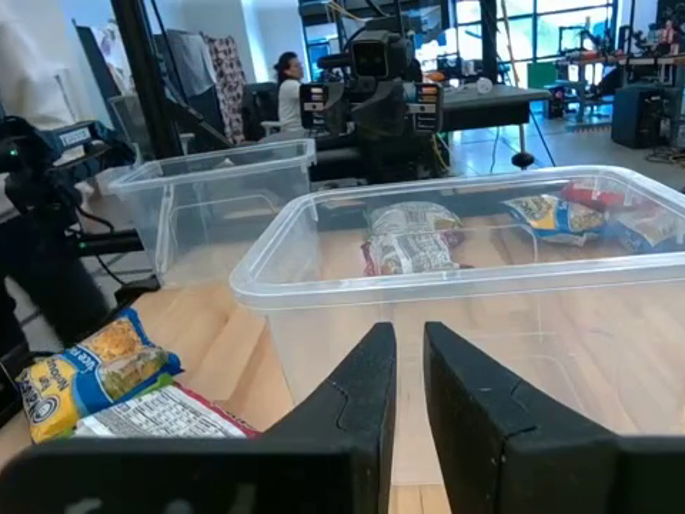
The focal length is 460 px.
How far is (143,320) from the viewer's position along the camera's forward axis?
0.552 metres

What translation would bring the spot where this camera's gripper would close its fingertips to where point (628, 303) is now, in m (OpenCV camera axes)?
(0.118, 0.003, 0.102)

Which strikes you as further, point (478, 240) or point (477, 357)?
point (478, 240)

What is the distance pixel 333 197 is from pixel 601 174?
0.674 feet

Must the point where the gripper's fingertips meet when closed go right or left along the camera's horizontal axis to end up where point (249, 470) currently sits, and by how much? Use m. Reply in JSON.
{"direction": "left", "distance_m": 0.024}

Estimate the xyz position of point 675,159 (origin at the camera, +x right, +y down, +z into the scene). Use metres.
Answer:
(2.938, -0.863, 3.878)

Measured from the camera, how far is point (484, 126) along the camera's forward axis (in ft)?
3.671

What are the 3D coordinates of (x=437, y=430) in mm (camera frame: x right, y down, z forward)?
(19, 35, 92)

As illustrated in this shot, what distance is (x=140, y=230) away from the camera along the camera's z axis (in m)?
0.591

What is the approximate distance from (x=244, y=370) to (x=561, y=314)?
0.294 metres

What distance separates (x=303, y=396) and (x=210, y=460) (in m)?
0.228

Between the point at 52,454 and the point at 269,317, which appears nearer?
the point at 52,454

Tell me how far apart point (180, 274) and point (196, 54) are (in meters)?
5.103

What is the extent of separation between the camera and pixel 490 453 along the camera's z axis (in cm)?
6.4

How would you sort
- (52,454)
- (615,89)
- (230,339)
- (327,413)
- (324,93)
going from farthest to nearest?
(615,89) → (324,93) → (230,339) → (327,413) → (52,454)

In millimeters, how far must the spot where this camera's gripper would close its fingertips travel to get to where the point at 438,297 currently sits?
105

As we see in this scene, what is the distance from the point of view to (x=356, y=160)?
0.733 meters

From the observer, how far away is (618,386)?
0.234 metres

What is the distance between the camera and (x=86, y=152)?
0.913m

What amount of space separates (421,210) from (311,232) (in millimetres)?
89

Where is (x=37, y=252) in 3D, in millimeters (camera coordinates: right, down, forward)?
(-517, -8, 814)

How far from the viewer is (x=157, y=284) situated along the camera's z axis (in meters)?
0.636

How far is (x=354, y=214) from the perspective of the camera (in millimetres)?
380

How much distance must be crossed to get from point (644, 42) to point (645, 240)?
216.68 inches

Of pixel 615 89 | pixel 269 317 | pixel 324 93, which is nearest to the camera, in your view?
pixel 269 317

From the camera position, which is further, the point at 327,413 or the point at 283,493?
the point at 327,413

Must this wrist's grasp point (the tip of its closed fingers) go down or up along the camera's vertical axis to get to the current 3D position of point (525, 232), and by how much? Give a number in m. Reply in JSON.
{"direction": "up", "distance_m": 0.039}
